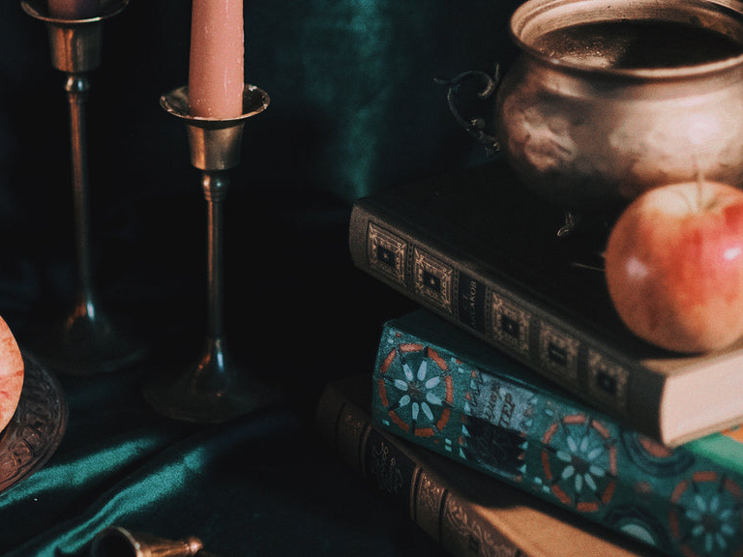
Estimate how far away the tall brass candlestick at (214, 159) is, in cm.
114.4
